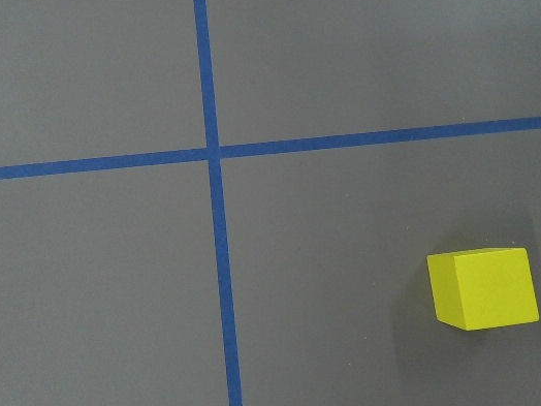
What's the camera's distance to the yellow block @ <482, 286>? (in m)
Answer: 0.323 metres.
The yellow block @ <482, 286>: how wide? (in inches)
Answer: 2.6 inches.
